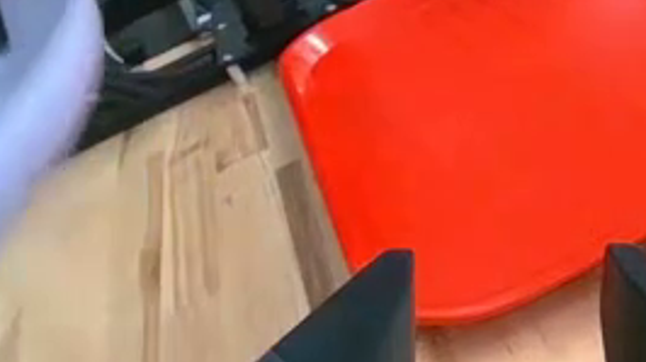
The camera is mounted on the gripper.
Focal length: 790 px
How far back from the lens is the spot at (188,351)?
17.3 in.
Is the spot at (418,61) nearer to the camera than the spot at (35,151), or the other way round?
It looks like the spot at (35,151) is nearer.
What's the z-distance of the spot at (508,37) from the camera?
Estimated at 22.8 in.
